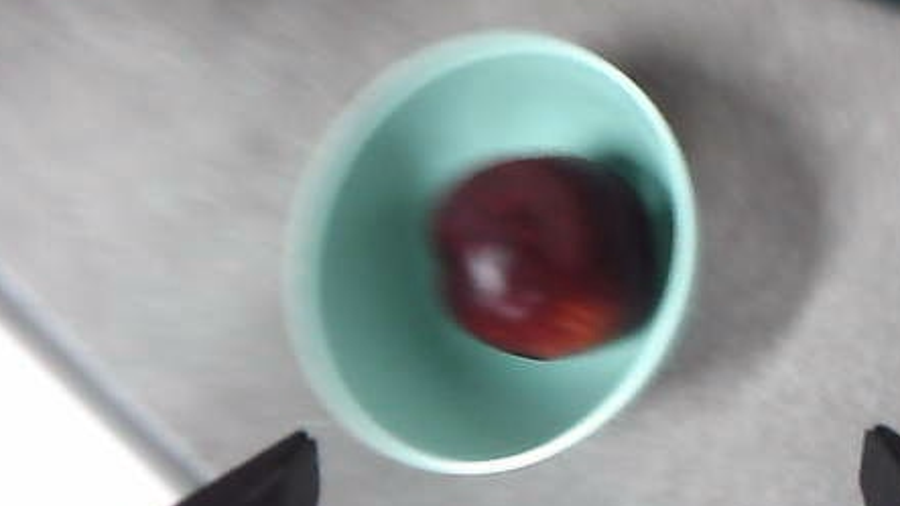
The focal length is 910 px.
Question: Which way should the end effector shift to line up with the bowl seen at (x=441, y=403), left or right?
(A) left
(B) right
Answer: A

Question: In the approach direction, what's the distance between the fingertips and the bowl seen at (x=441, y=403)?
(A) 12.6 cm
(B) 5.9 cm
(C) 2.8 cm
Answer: A

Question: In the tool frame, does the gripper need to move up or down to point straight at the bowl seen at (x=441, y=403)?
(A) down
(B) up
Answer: A

